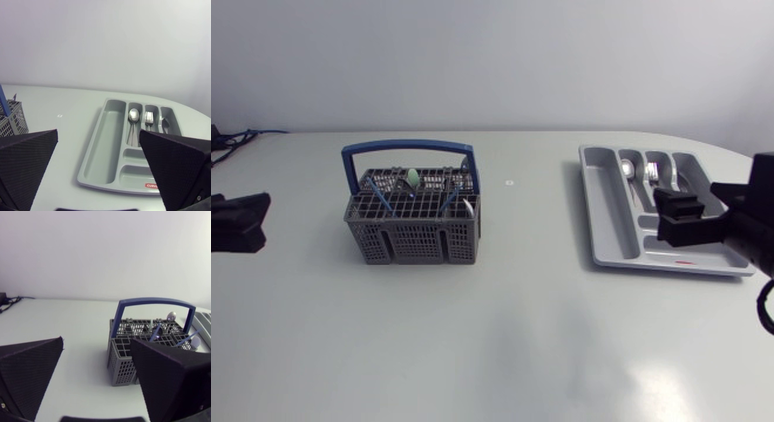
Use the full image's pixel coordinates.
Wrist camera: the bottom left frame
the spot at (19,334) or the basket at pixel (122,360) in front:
the basket at pixel (122,360)
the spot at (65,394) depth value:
11 inches
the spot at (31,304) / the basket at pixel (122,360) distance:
24 inches
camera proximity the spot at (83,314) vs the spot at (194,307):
the spot at (194,307)
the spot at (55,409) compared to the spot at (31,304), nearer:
the spot at (55,409)
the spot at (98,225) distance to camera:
21 inches
